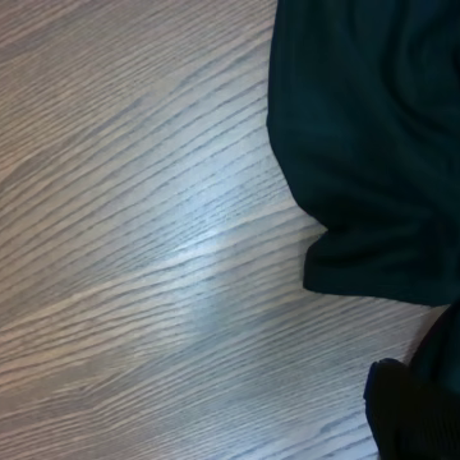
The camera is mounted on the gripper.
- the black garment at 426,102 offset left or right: Right 16.5 cm.
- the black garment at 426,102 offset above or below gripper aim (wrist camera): Up 3.4 cm.
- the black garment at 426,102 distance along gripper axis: 20.7 cm.
